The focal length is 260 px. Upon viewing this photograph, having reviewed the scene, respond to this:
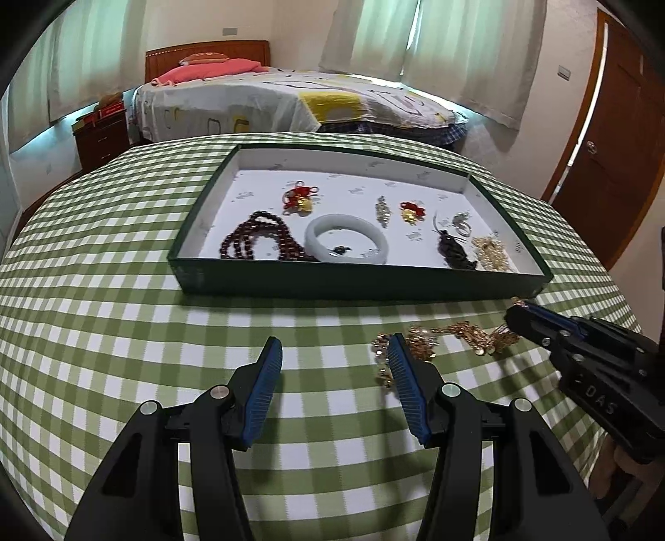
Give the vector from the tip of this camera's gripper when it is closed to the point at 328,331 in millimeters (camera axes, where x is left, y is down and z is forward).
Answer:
(4, -1, 29)

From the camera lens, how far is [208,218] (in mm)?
201

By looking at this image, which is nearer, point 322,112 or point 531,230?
point 531,230

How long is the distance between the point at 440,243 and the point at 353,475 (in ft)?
0.681

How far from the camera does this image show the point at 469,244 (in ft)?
0.833

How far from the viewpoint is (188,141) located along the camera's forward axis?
1.206ft

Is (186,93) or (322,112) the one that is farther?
(186,93)

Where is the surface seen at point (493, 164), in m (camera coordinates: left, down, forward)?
(-1.100, -0.797, 1.401)

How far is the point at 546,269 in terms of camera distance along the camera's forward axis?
19.8cm

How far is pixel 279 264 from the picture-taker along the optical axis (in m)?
0.144

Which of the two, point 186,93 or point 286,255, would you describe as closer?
point 286,255

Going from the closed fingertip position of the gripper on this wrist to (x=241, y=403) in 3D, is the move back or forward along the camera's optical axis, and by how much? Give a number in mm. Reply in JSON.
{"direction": "back", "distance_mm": 57}

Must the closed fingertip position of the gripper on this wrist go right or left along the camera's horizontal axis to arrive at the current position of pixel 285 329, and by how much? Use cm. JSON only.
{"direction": "left", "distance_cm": 3.1}

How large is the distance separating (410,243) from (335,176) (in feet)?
0.459

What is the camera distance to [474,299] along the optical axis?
0.647 ft

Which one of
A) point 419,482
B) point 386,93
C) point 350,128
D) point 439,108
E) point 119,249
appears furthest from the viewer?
point 439,108

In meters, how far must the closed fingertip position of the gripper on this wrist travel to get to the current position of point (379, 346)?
0.037

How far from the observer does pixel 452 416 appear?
0.065 metres

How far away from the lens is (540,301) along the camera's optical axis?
0.703 ft

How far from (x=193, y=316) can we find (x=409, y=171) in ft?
1.027

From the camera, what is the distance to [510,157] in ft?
4.237

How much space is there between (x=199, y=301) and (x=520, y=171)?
1.923 metres

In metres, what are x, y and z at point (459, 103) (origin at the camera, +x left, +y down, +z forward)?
(-0.800, -1.137, 1.226)

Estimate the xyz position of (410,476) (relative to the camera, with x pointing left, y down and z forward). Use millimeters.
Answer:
(-40, 106, 102)

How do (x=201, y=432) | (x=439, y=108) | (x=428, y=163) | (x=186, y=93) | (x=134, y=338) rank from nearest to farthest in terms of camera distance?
(x=201, y=432)
(x=134, y=338)
(x=428, y=163)
(x=186, y=93)
(x=439, y=108)

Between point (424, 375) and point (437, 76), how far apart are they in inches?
74.63

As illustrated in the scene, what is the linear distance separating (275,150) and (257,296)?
209 mm
